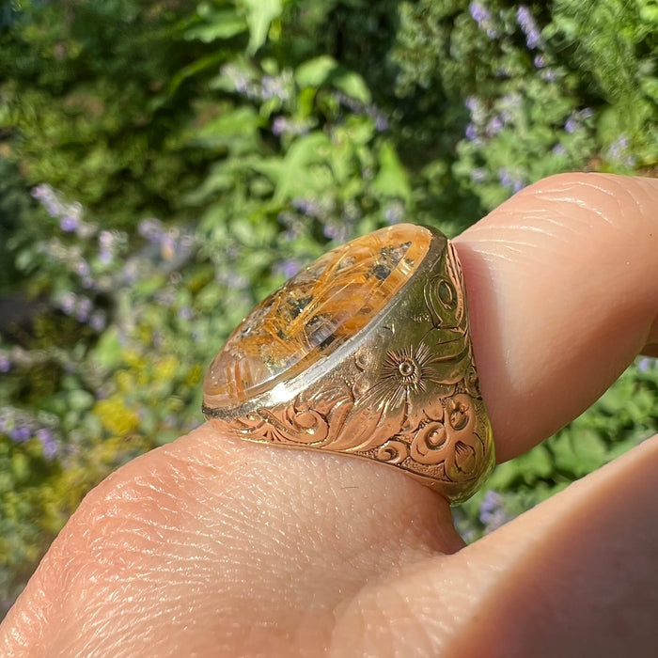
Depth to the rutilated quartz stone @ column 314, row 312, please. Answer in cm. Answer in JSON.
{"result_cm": 7.5}

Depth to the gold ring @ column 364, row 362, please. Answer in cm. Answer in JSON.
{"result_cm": 7.2}

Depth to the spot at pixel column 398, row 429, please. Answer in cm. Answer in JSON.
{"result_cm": 7.3}

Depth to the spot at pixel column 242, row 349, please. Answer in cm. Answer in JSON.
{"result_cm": 7.7}

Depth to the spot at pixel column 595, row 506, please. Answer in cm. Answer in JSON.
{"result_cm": 6.8}

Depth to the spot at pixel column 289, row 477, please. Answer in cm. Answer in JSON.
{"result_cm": 7.7}

